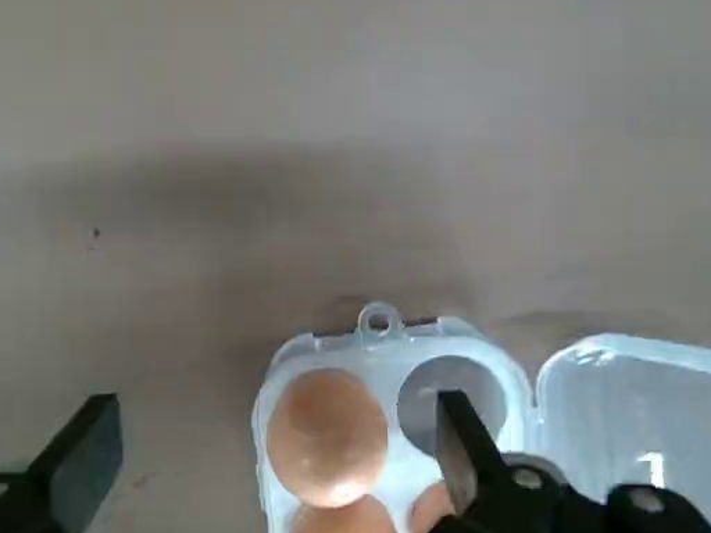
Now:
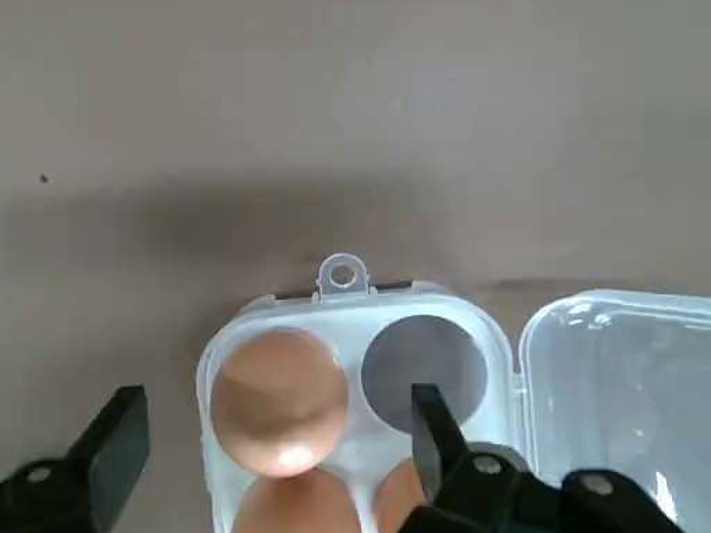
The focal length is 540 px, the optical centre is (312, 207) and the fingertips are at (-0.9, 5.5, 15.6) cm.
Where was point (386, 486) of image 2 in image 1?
[420, 506]
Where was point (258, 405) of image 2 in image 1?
[307, 441]
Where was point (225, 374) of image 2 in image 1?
[277, 414]
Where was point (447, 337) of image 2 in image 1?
[472, 374]
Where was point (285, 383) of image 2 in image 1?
[330, 420]
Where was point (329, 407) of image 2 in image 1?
[370, 442]
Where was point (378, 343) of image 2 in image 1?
[410, 381]
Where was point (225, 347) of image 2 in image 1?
[274, 388]
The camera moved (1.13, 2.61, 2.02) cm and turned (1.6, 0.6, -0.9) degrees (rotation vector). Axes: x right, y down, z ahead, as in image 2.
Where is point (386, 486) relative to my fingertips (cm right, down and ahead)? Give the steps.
In image 1: (420, 506)
Lens distortion: small
Corrected for the turn = (420, 506) rotated by (-1.6, -0.6, 0.9) degrees = (411, 527)
Shift in y = 527 - 486 = 41 px
Pixels from centre = 527 - 207 = 320 px
Depth = (focal length * move down - pixels from centre * move ahead) / shift = (540 * 2.61 - 320 * 2.02) / 41 = (1409.4 - 646.4) / 41 = 763 / 41 = 18.6 cm
Right of the camera = (x - centre x) * depth / focal length = (386 - 312) * 18.6 / 540 = 2.5 cm
Down from the camera = (y - centre y) * depth / focal length = (486 - 207) * 18.6 / 540 = 9.6 cm
From the fingertips = (right, down, depth) - fingertips = (2.5, 9.6, 18.6) - (-0.9, 5.5, 15.6) = (3.4, 4.1, 3.0) cm
If I closed now, would that point be between the fingertips? no
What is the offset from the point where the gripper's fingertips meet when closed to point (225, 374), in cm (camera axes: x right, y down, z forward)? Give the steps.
In image 1: (277, 414)
Lens distortion: small
Corrected for the turn = (277, 414) rotated by (-1.6, -0.6, 0.9) degrees = (267, 431)
Shift in y = 431 - 374 = 57 px
Pixels from centre = 431 - 207 = 224 px
Depth = (focal length * move down - pixels from centre * move ahead) / shift = (540 * 2.61 - 224 * 2.02) / 57 = (1409.4 - 452.48) / 57 = 956.92 / 57 = 16.8 cm
Right of the camera = (x - centre x) * depth / focal length = (225 - 312) * 16.8 / 540 = -2.7 cm
Down from the camera = (y - centre y) * depth / focal length = (374 - 207) * 16.8 / 540 = 5.2 cm
From the fingertips = (right, down, depth) - fingertips = (-2.7, 5.2, 16.8) - (-0.9, 5.5, 15.6) = (-1.8, -0.3, 1.2) cm
If I closed now, would that point be between the fingertips? maybe
